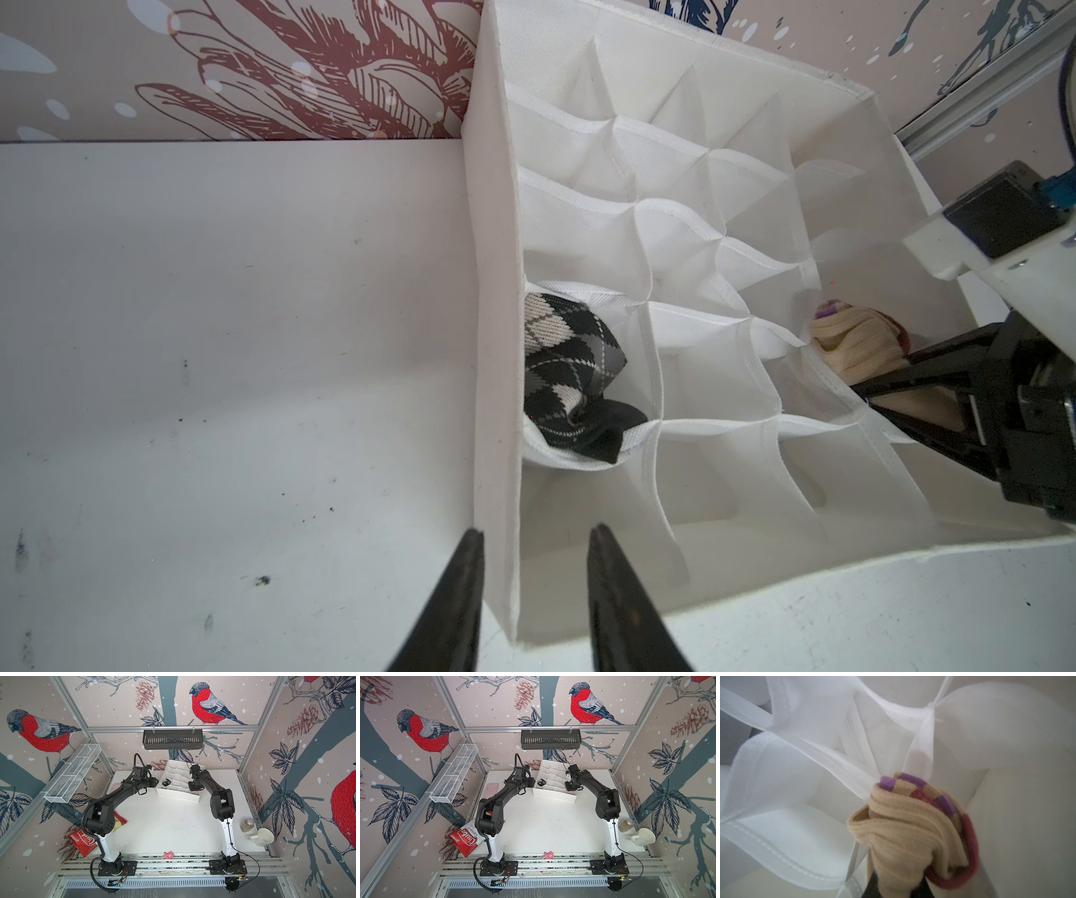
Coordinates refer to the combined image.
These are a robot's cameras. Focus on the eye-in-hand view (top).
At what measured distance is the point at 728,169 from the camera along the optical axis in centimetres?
28.8

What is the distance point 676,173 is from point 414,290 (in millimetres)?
204

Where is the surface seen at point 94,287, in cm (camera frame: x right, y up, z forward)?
(-24.4, 2.1, 20.9)

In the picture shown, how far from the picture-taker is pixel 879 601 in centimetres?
27.7

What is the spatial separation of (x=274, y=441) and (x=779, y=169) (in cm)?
39.4

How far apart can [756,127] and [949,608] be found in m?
0.388

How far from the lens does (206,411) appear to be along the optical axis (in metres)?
0.204

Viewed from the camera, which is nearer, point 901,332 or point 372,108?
point 901,332

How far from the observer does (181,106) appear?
0.247 m

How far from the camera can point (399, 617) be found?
0.645 feet

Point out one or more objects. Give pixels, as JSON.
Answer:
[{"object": "bunched black-grey-white argyle sock", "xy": [567, 380]}]

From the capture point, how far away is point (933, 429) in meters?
0.226

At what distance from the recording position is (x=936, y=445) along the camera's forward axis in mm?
224

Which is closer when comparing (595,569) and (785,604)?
(595,569)

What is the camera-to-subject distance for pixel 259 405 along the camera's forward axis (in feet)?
0.693

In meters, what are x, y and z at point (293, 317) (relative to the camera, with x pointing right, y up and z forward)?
(-0.149, 0.006, 0.232)

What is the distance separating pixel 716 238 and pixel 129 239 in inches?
14.23

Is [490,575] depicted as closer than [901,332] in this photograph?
Yes
